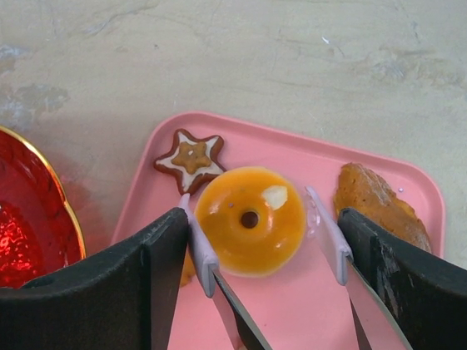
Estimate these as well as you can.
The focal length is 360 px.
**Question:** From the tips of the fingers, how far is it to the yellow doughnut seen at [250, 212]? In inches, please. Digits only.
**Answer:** 3.0

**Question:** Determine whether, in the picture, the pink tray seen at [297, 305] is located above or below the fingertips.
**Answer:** below

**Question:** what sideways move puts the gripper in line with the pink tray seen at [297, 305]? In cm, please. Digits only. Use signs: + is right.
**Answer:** +2.2

